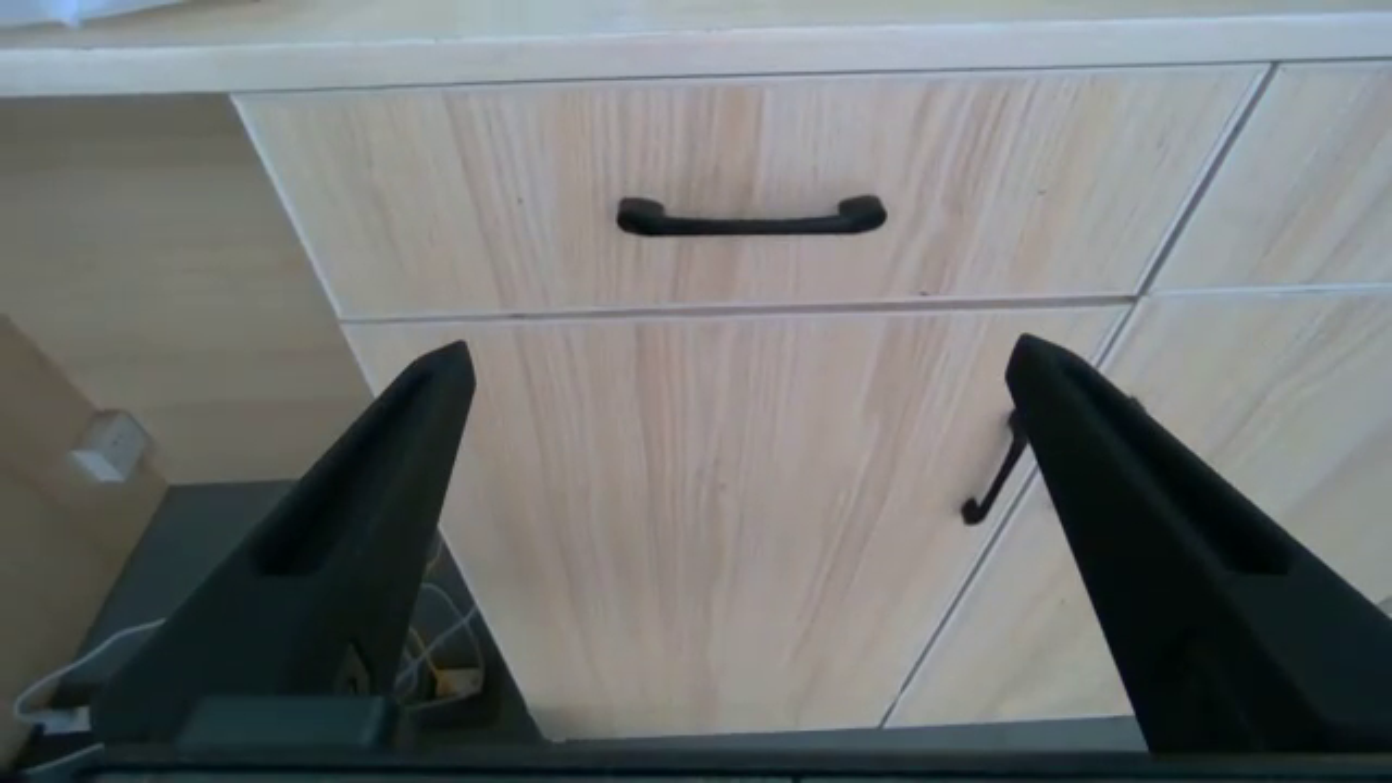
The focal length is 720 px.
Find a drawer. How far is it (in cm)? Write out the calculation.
Position in the image: (751, 262)
Opposite edges: (294, 208), (1198, 176)
Span in pixels = √((1198 − 294)² + (208 − 176)²) = 905 px
Physical span ≈ 43.4 cm
Distance from the camera = focal length × physical span ÷ span in pixels = 720 × 43.4 ÷ 905 = 34.5 cm
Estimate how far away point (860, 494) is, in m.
0.564
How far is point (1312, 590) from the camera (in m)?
0.075
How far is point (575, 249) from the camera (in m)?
0.355
